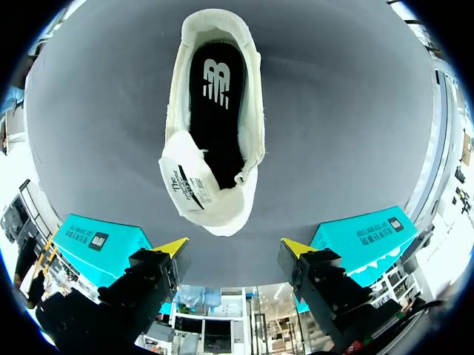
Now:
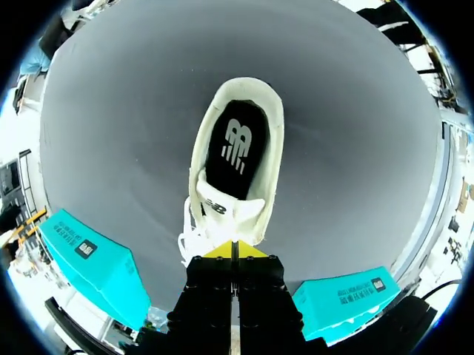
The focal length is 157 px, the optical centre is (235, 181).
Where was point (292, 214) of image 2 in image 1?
[292, 146]
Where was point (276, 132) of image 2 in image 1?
[248, 50]
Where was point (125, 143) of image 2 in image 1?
[112, 120]
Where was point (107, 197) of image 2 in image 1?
[107, 181]
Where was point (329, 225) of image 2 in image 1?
[334, 156]
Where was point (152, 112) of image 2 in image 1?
[131, 81]
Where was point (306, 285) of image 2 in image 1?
[323, 228]
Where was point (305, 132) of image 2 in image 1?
[285, 63]
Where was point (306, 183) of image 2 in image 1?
[299, 112]
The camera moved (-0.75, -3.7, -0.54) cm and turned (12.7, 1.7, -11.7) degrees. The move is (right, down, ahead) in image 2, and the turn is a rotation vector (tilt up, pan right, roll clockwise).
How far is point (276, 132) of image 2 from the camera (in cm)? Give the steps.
In image 1: (248, 50)
Lens distortion: too large to triangulate
Depth ~ 11.3 cm
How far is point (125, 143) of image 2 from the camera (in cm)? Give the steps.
In image 1: (112, 120)
Lens distortion: too large to triangulate
Depth ~ 20.9 cm
